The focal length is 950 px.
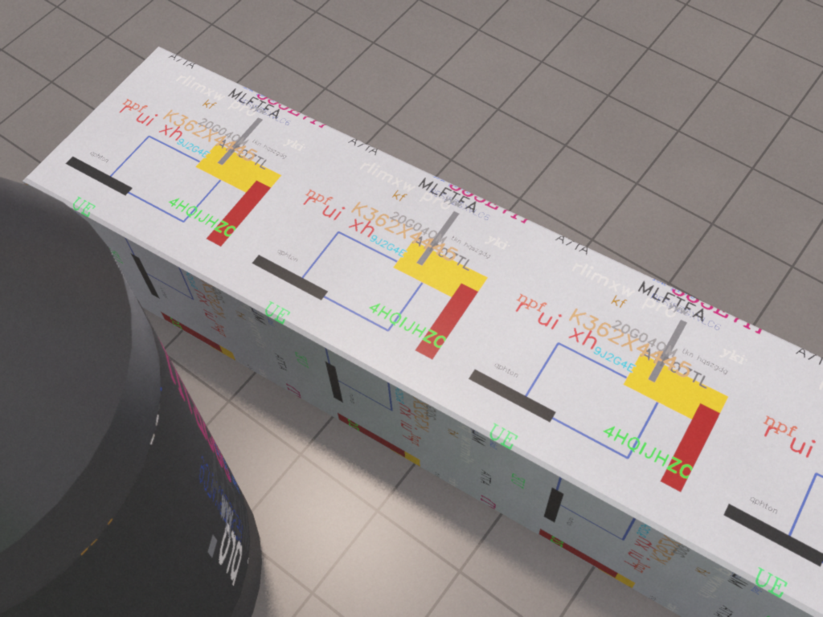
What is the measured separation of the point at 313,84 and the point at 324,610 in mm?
148

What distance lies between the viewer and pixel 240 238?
0.201 metres

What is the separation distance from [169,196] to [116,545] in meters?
0.098

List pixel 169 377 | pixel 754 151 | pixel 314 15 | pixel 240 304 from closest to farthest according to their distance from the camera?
pixel 169 377 < pixel 240 304 < pixel 754 151 < pixel 314 15

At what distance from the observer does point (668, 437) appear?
175 mm

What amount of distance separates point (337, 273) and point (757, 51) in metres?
0.155

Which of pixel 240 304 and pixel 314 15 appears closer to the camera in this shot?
pixel 240 304

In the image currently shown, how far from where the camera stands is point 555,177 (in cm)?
25.4

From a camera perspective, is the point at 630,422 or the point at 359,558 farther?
the point at 359,558

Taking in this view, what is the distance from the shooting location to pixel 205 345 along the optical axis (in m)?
0.232

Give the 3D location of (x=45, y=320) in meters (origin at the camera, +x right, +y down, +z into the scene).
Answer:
(-0.042, 0.001, 0.110)

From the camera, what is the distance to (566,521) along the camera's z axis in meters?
0.189

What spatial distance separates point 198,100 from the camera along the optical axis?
0.724ft

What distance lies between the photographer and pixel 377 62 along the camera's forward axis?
0.277m

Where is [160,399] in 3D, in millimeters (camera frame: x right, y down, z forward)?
(-35, 13, 131)

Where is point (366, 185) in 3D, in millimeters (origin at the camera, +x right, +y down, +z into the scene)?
(-10, -27, 207)

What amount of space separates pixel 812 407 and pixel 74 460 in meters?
0.132

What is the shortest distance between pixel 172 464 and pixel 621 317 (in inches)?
3.69

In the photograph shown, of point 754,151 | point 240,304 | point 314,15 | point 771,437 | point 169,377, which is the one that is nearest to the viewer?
point 169,377

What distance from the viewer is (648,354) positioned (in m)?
0.184

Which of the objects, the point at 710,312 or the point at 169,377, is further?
the point at 710,312

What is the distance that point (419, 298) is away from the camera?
7.55 inches

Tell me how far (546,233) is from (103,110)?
0.106m
